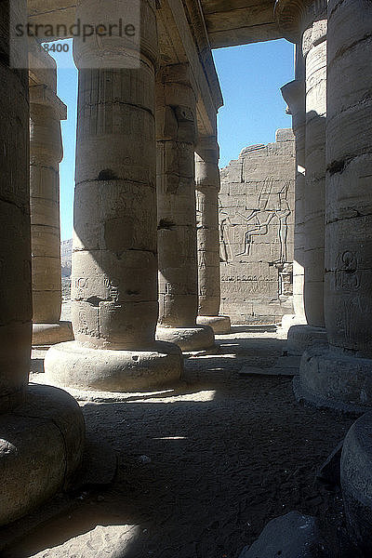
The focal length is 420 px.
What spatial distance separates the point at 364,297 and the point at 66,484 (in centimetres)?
353

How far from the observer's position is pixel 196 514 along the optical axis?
2623 mm

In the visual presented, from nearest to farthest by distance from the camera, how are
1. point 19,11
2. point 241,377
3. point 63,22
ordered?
point 19,11, point 241,377, point 63,22

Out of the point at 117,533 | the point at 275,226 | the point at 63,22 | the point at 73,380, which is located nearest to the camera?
the point at 117,533

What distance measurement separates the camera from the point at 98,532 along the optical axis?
2.44m

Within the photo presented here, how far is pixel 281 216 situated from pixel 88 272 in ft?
42.0

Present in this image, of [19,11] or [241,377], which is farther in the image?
[241,377]

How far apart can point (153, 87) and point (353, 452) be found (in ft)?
18.7

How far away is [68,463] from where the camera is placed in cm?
283

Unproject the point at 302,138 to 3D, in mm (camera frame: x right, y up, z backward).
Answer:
(3010, 3633, -10812)

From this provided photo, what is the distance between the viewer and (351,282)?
4793 millimetres

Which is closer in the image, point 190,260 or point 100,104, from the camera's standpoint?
point 100,104

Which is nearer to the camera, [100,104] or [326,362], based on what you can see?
[326,362]

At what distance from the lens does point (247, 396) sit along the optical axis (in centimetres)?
547

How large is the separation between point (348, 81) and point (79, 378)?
4831 millimetres

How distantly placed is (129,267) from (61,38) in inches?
265

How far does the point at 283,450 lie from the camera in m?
3.56

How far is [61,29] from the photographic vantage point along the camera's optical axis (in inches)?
373

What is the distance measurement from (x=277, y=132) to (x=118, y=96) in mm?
13006

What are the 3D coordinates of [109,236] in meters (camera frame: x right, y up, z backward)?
(-1.02, 0.56, -5.59)

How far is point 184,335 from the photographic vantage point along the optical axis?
27.3 ft

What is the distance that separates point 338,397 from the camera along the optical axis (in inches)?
179

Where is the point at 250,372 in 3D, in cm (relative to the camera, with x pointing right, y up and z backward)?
(103, -149, -668)
